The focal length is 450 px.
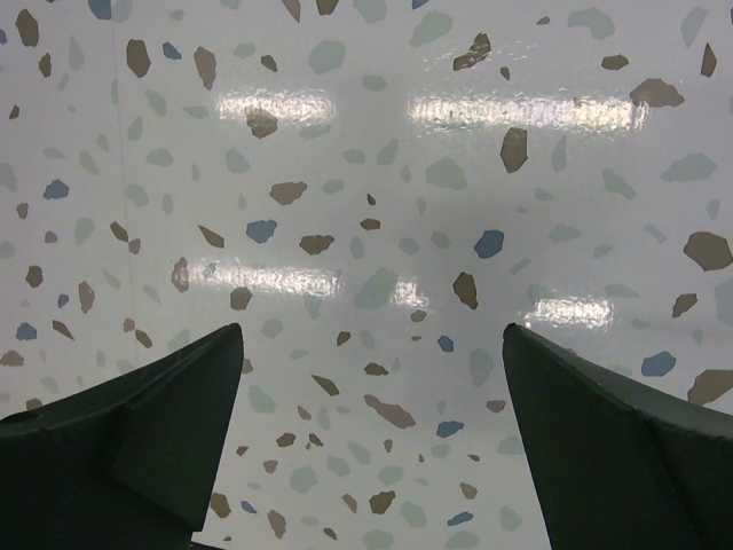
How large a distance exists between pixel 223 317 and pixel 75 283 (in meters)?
0.104

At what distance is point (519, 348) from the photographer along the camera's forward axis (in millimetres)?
132

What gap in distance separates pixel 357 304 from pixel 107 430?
17.3 cm

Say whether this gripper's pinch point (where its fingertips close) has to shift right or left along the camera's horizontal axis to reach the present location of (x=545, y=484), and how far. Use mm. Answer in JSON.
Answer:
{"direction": "right", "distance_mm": 44}

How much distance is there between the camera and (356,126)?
22.2 cm

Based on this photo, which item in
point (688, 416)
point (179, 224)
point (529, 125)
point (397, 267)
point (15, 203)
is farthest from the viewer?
point (15, 203)

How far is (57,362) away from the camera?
299 mm

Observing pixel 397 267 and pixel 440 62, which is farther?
pixel 397 267

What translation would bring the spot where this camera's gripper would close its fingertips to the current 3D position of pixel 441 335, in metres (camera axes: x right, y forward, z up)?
(0.036, 0.087, -0.010)

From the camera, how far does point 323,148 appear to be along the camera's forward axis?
228 millimetres

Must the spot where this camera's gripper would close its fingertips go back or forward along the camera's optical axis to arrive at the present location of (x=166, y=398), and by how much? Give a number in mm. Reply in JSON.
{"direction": "back", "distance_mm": 55}

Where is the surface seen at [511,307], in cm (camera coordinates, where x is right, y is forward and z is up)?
(6.8, 22.5, -1.3)

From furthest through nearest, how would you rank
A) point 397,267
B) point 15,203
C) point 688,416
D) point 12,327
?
point 12,327 → point 15,203 → point 397,267 → point 688,416

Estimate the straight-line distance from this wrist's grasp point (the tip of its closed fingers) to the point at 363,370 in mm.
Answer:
106

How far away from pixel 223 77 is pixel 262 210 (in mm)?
70

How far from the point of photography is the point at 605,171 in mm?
203

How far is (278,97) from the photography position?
0.746ft

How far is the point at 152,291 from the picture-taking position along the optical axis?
0.270m

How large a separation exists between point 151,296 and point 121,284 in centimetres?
2.1

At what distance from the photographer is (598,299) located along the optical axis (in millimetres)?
215

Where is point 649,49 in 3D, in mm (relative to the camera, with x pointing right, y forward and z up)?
(116, 189, 98)

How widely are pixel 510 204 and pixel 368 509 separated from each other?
0.641 feet

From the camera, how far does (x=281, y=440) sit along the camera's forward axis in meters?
0.273

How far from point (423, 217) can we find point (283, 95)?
0.094m

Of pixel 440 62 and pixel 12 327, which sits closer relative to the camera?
pixel 440 62

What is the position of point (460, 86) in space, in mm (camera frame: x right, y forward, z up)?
(40, 208, 91)

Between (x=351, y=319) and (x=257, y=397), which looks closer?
(x=351, y=319)
